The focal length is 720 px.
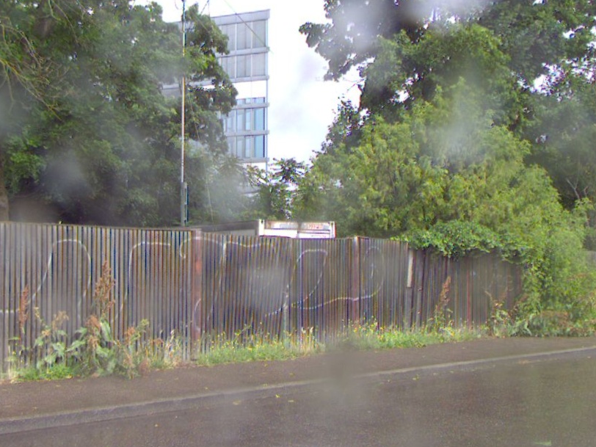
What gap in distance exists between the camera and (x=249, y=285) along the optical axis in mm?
12419

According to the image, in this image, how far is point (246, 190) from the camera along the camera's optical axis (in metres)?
36.8

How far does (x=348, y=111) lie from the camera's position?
81.3 feet

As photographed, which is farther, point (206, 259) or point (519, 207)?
point (519, 207)

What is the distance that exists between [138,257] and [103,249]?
65 centimetres

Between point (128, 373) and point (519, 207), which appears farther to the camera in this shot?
point (519, 207)

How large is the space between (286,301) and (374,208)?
8.02 metres

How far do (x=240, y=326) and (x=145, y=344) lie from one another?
198cm

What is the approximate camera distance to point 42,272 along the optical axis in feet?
31.5

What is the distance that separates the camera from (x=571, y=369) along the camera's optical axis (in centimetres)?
1836

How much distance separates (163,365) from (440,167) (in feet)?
45.9

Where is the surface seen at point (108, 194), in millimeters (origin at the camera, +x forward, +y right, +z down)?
(29802, -7988, -1218)

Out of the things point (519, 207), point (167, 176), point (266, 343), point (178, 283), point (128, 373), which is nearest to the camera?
point (128, 373)

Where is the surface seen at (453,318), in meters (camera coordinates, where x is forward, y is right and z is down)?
(16.92, 3.35, 2.04)

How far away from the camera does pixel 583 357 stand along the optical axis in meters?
18.1

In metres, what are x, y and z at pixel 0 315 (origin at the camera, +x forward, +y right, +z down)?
(9.12, -3.96, 1.18)

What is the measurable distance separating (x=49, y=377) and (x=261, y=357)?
368cm

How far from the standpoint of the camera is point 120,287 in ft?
34.4

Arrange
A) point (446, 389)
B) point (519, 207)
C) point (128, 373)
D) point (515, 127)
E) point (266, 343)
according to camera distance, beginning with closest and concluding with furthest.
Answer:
point (128, 373) → point (266, 343) → point (446, 389) → point (519, 207) → point (515, 127)

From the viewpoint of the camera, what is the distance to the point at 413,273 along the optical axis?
1596 centimetres

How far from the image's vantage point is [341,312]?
14.2 m

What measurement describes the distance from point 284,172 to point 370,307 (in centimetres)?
2047

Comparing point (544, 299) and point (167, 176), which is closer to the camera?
point (544, 299)
